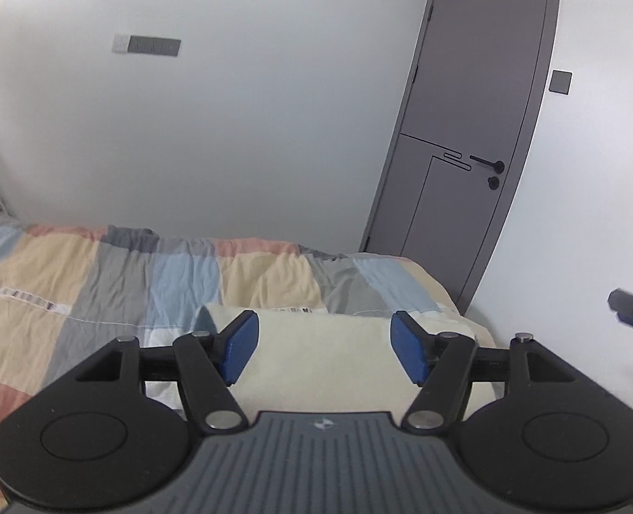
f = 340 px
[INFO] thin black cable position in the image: No thin black cable in this image.
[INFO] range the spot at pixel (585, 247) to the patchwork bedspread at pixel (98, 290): 45.9 inches.
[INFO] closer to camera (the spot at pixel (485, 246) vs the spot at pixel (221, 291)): The spot at pixel (221, 291).
